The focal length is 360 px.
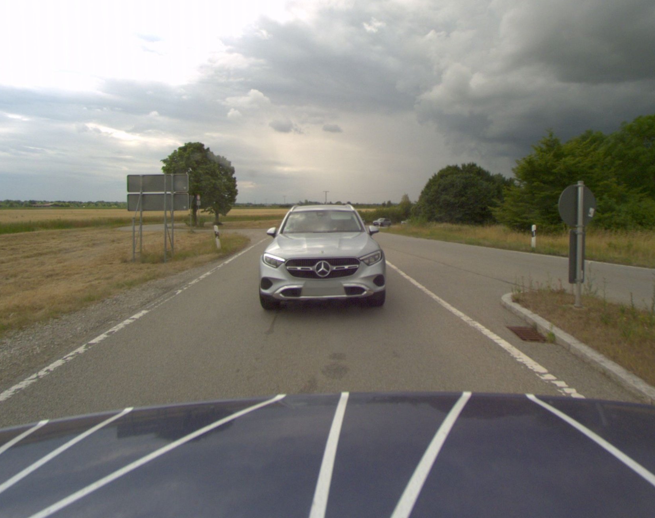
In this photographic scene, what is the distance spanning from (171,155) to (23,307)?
98.1ft

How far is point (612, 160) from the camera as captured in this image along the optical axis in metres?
22.7

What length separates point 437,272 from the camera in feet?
30.6

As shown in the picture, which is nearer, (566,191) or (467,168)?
(566,191)

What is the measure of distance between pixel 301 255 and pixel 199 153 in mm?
34144

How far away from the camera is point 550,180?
20.5 m

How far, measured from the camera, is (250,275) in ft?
30.7

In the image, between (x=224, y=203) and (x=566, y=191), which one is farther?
(x=224, y=203)

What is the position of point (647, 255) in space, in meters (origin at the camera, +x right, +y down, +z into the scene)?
(11.00, -0.13, 11.88)

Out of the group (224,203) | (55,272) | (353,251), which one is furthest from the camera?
(224,203)

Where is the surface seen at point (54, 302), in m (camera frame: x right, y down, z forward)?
(-5.26, 0.80, 7.45)

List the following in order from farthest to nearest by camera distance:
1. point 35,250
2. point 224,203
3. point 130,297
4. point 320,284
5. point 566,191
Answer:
point 224,203
point 566,191
point 35,250
point 130,297
point 320,284

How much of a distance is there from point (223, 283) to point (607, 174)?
23.2 metres

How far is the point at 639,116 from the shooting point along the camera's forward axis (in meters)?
22.7

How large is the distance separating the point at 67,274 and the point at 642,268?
16478 millimetres

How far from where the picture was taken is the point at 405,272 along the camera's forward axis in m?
9.30

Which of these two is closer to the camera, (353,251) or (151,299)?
(353,251)

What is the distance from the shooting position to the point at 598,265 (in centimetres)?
1087

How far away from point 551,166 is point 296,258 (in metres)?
21.0

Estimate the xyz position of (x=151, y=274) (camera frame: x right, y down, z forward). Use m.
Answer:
(-4.92, 0.37, 10.58)

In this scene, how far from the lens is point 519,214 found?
886 inches

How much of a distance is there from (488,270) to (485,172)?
41.4 meters

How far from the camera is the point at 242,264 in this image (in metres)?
11.2
